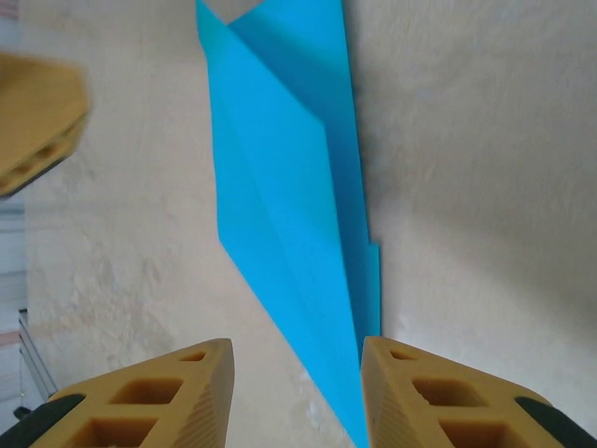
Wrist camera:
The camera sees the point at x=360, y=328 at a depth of 5.4 inches.
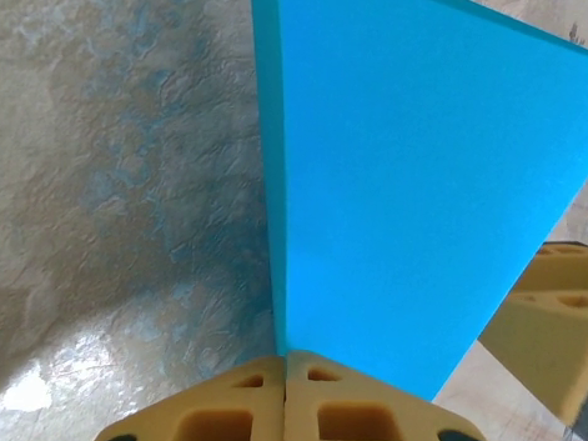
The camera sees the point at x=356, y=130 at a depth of 4.0 inches.
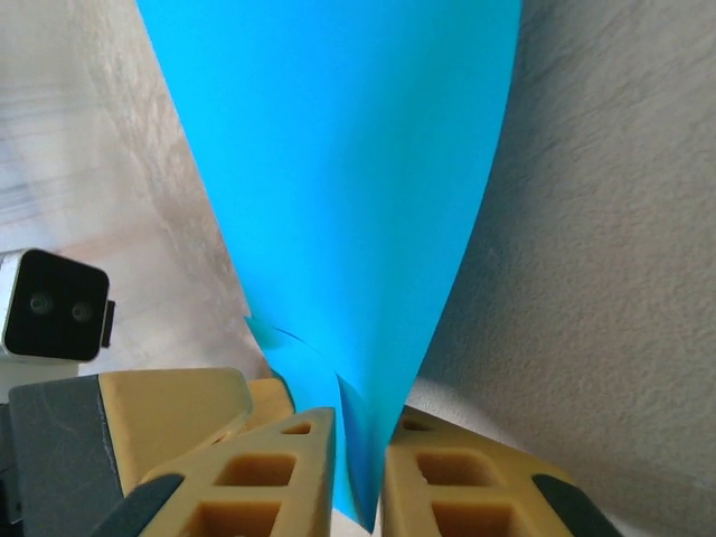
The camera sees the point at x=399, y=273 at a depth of 3.4 inches.
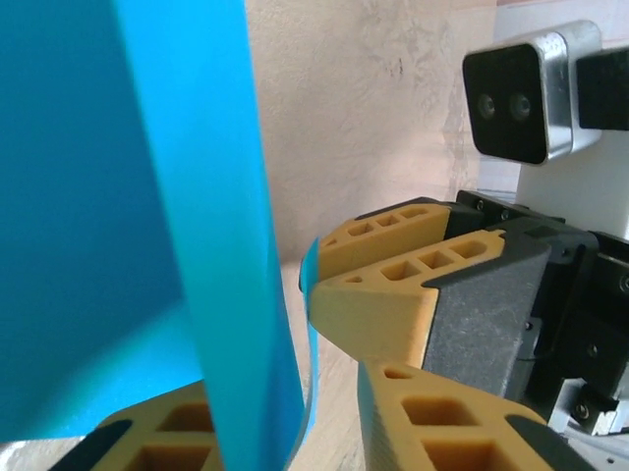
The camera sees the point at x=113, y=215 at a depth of 3.5 inches.
